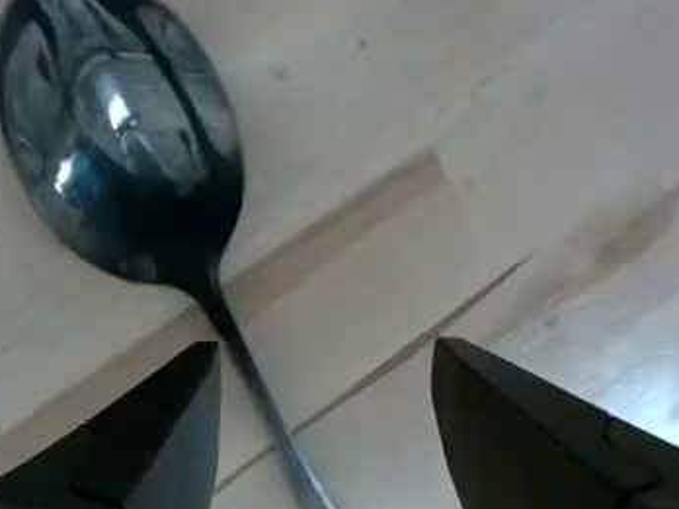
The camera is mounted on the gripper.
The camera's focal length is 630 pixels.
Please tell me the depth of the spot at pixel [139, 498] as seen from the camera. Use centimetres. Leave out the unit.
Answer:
6.0
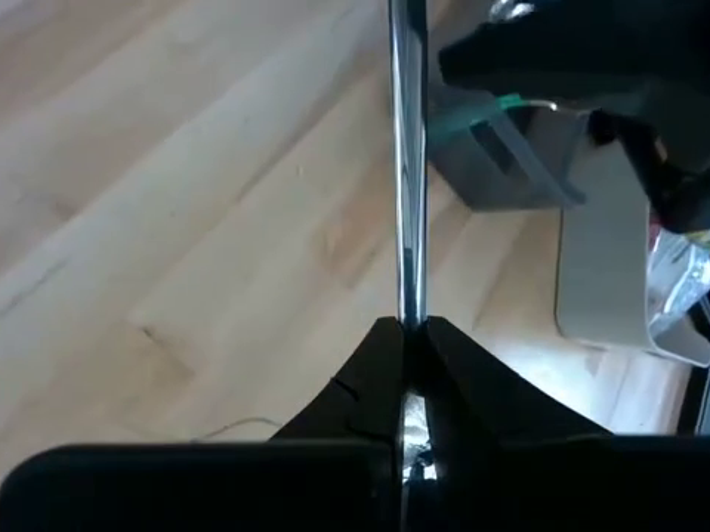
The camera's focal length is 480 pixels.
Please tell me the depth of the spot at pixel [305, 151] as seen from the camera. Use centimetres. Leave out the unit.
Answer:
28.5
